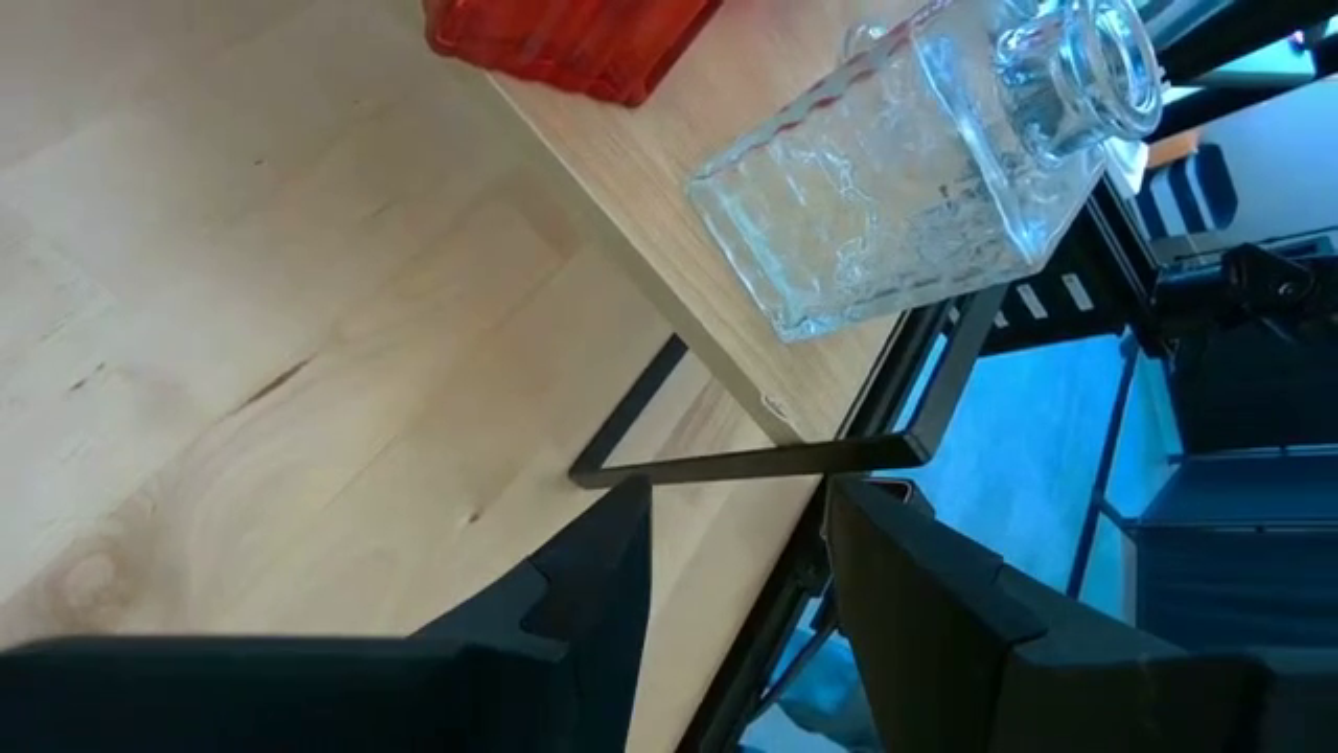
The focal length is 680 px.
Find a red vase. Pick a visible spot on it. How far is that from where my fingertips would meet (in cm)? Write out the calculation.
Where the fingertips would meet: at (737, 501), depth ≈ 11.0 cm
Red vase: at (596, 49), depth ≈ 14.2 cm
Ahead = object depth - fingertip depth = 14.2 - 11.0 = 3.2 cm
Right of the fingertips ≈ -2.7 cm
Down from the fingertips ≈ -8.9 cm
Distance = sqrt(ahead^2 + right^2 + down^2) = sqrt(3.2^2 + (-2.7)^2 + (-8.9)^2) = 9.8 cm
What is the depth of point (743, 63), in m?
0.189
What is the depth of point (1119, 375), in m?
2.554
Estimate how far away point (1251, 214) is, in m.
2.638
